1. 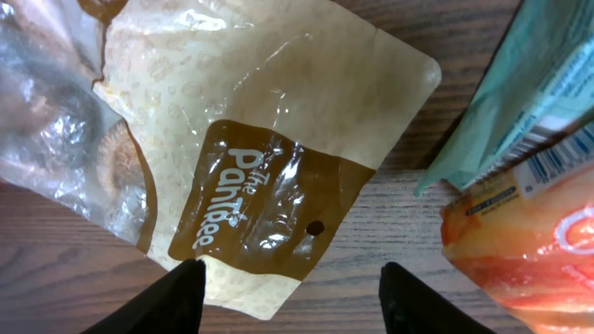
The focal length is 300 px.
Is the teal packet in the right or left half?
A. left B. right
B
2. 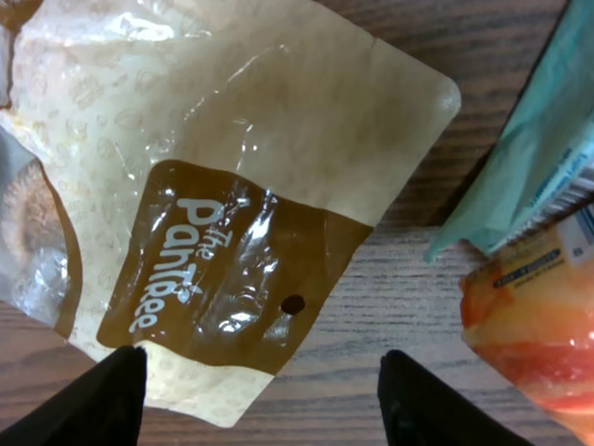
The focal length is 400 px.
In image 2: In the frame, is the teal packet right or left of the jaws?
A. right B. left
A
